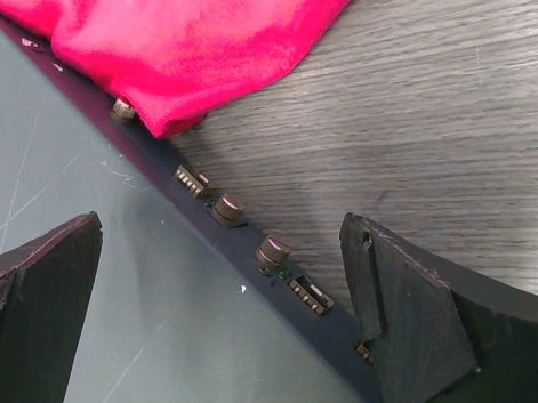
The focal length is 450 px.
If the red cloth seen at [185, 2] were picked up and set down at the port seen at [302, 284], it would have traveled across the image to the right.
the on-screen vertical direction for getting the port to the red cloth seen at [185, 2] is up
